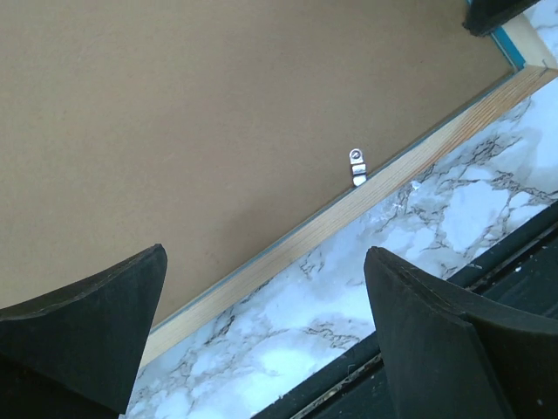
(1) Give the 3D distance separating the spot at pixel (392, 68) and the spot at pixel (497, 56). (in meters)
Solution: 0.078 m or so.
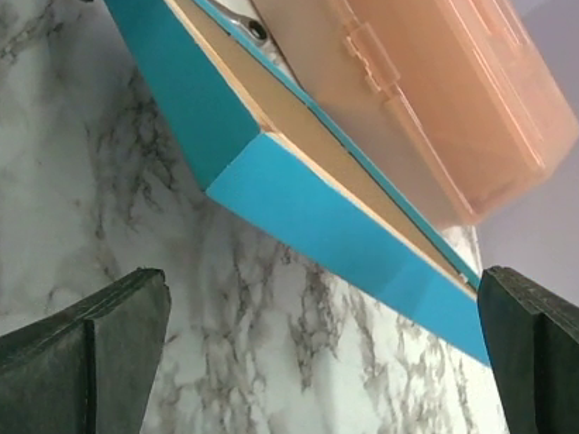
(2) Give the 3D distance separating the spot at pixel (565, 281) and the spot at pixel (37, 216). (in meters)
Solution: 0.613 m or so.
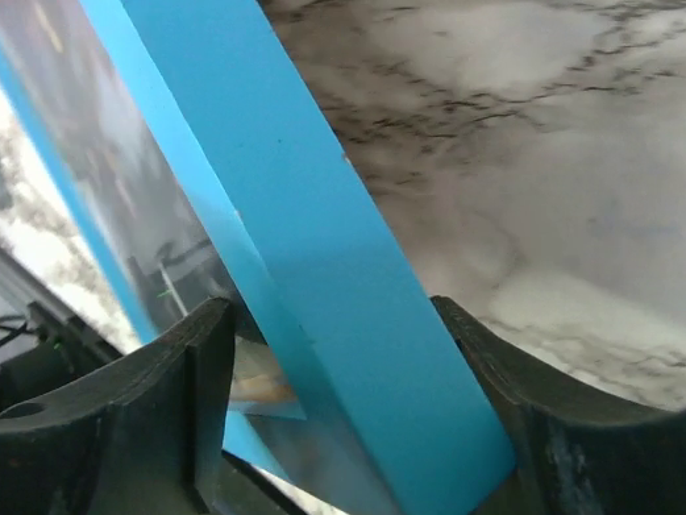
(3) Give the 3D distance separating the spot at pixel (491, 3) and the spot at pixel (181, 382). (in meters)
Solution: 0.129 m or so.
